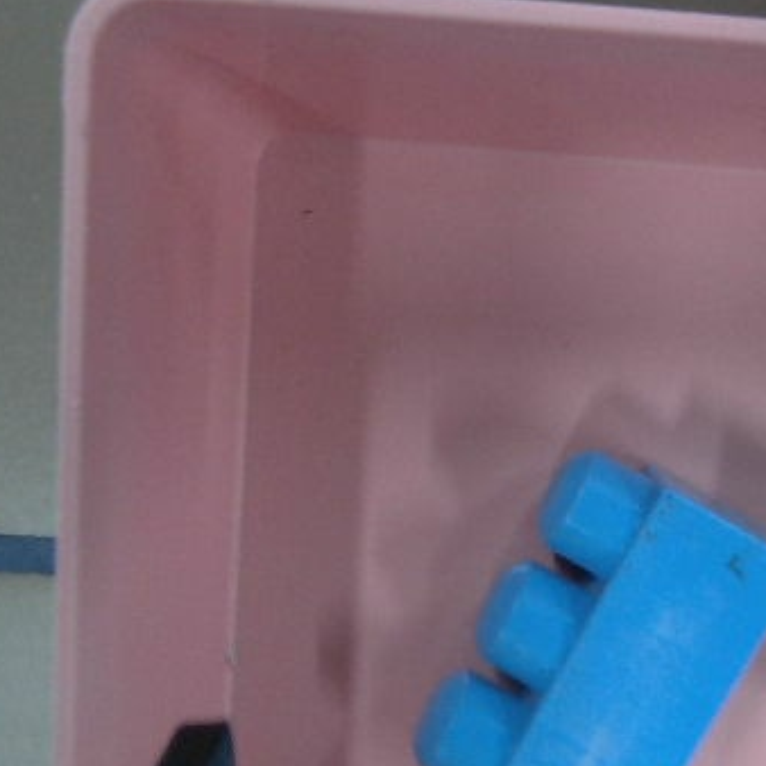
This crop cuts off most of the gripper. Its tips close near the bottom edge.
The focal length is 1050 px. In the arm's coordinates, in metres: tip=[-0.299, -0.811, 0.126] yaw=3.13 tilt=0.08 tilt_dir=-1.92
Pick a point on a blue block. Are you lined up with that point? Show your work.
Blue block: at (624, 660)
Where the gripper would land: (526, 578)
Offset right in the image ≈ 0.023 m
Offset up in the image ≈ -0.018 m
Image right, in the arm's axes = (cos(yaw), sin(yaw)) = (cos(3.13), sin(3.13)) = (-1.000, 0.012)
Image up, in the arm's axes = (-sin(yaw), cos(yaw)) = (-0.012, -1.000)
Move = offset right × image right + offset up × image up = 0.023 × (-1.000, 0.012) + (-0.018) × (-0.012, -1.000) = (-0.023, 0.018) m
Target = tip + move = (-0.299, -0.811) + (-0.023, 0.018) = (-0.322, -0.793) m
Length of the move = √((-0.023)² + 0.018²) = 0.029 m
Lined up (within 0.02 m)? 0.029 ≥ 0.02, so no
